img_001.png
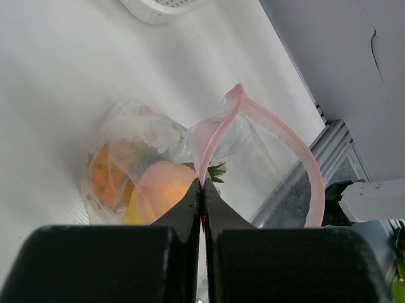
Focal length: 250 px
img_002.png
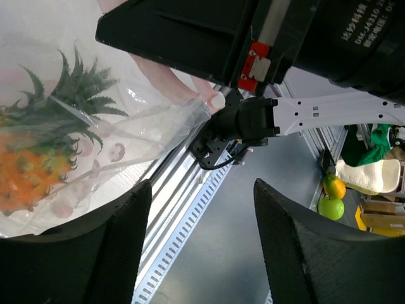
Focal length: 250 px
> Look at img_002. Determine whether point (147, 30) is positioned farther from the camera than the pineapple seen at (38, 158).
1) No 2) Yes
1
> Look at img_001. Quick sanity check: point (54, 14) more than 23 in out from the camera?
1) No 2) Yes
1
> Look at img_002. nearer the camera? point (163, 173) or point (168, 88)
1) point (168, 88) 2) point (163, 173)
1
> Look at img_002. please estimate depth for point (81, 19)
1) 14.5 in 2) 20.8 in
1
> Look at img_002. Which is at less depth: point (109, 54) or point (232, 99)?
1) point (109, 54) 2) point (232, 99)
1
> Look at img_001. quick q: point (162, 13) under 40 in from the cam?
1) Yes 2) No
1
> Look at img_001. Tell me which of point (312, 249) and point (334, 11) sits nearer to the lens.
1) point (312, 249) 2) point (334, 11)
1
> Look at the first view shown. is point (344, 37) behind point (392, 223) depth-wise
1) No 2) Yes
1
